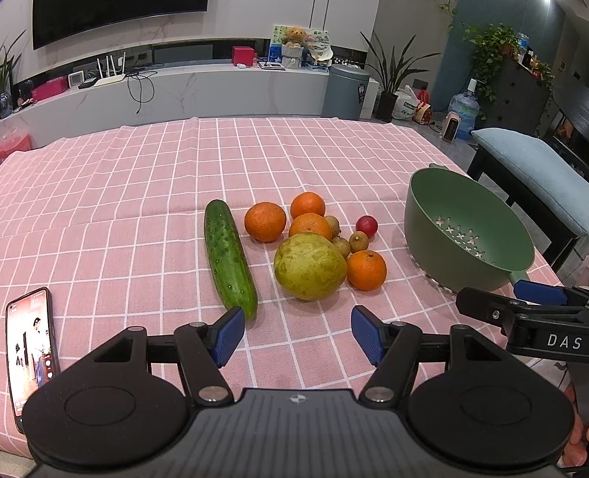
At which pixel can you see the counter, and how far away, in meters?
(106, 218), 0.296 meters

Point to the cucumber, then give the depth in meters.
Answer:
(228, 258), 0.239 meters

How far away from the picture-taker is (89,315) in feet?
0.67

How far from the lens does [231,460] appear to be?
40 millimetres

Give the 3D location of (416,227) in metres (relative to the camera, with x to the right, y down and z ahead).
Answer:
(0.130, -0.012, 0.279)

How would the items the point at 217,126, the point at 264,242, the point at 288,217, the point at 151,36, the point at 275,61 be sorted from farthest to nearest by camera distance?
the point at 275,61 → the point at 151,36 → the point at 217,126 → the point at 288,217 → the point at 264,242

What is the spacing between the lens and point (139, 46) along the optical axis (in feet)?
4.07

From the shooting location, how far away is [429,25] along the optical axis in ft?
5.22

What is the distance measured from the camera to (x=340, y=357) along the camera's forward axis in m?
0.22

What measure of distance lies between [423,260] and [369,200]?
0.14 m

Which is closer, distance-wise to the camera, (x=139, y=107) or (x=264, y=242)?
(x=264, y=242)

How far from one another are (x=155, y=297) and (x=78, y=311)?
0.08 metres

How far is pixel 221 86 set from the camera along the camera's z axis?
142.2 centimetres

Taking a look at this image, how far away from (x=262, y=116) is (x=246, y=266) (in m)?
1.61

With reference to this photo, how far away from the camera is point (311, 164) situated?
455 mm

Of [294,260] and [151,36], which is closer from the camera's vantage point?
[294,260]

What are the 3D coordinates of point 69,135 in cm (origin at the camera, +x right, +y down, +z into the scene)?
(-139.6, -64.8, 123.1)

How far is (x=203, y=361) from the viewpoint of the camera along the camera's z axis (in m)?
0.07

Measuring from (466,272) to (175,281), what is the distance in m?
0.29
